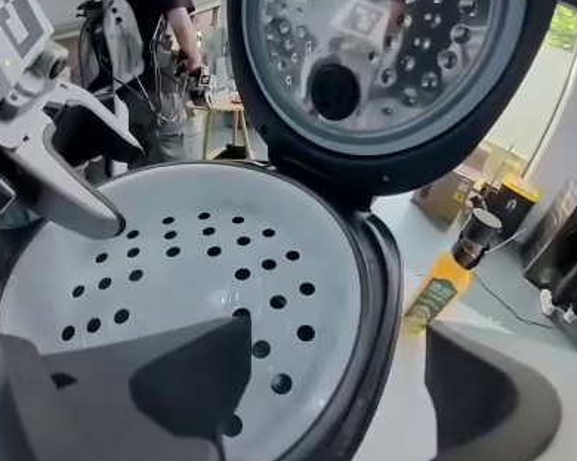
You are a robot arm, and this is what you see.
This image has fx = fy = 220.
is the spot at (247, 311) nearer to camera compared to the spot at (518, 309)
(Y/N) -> Y
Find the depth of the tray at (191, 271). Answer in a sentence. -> It's 138 mm away.
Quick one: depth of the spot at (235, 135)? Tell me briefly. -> 1841 mm.
